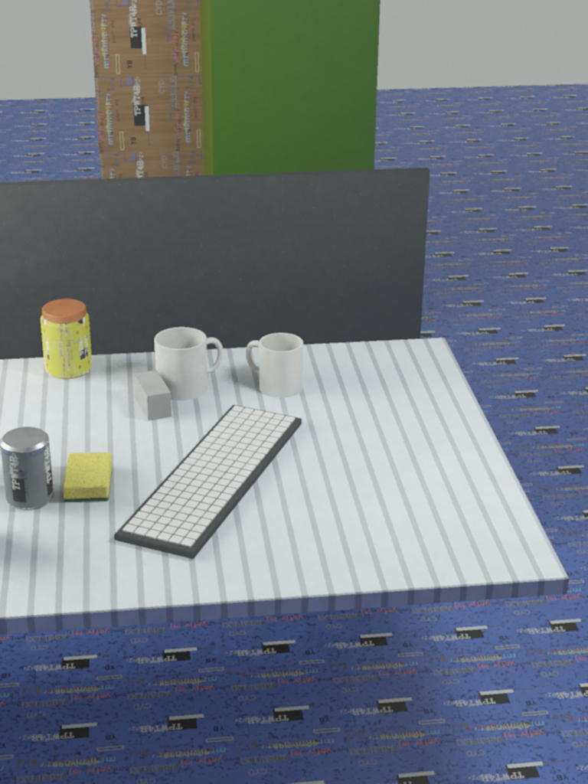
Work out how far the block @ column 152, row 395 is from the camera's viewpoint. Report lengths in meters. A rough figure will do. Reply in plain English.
The estimated depth of the block @ column 152, row 395 from the camera is 2.3 meters.

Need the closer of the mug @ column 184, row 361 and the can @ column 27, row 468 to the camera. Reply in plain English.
Of the mug @ column 184, row 361 and the can @ column 27, row 468, the shallower in depth is the can.

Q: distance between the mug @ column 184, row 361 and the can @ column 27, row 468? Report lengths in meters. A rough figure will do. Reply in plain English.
The Euclidean distance from the mug @ column 184, row 361 to the can @ column 27, row 468 measures 0.4 meters.

